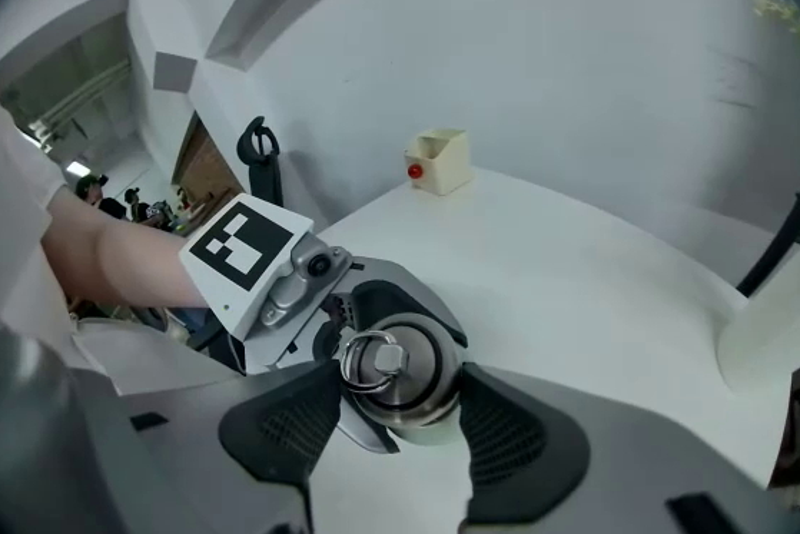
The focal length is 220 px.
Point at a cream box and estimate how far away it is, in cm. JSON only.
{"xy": [440, 161], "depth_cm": 39.9}
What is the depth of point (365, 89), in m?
0.622
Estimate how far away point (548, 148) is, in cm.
50.2
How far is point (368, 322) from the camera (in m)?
0.203
